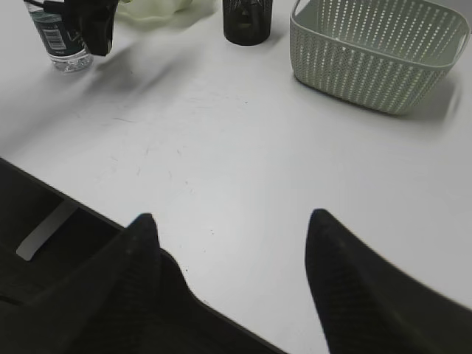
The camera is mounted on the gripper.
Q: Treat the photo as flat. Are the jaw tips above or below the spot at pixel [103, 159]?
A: below
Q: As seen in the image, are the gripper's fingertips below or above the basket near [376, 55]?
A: below
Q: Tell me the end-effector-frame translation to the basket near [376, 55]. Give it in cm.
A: right by 16.7, then up by 1.4, then forward by 32.1
